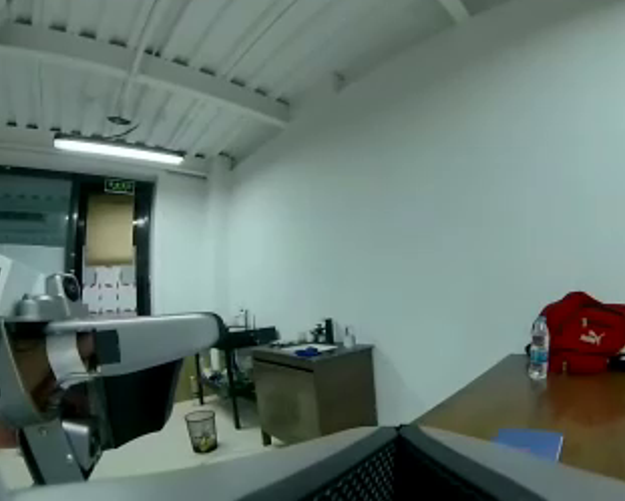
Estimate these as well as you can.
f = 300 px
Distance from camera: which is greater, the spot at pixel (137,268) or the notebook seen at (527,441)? spot at pixel (137,268)
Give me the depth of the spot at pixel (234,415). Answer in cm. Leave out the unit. 248.1
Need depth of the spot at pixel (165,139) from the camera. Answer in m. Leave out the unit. 3.611
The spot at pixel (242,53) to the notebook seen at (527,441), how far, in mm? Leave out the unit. 2823
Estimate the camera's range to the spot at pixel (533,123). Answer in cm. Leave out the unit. 113.7
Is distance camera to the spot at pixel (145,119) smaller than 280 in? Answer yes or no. yes
